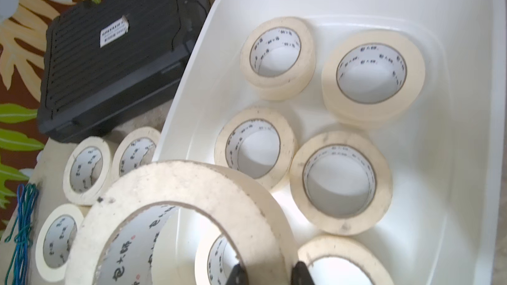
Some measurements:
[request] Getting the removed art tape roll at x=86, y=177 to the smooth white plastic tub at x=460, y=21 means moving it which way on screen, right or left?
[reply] right
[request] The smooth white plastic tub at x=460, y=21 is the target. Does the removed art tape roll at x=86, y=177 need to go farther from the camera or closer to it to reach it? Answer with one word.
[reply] closer
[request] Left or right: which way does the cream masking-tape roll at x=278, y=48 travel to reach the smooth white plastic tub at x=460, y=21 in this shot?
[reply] right
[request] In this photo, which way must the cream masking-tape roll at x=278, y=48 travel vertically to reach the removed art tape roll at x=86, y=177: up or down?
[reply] down
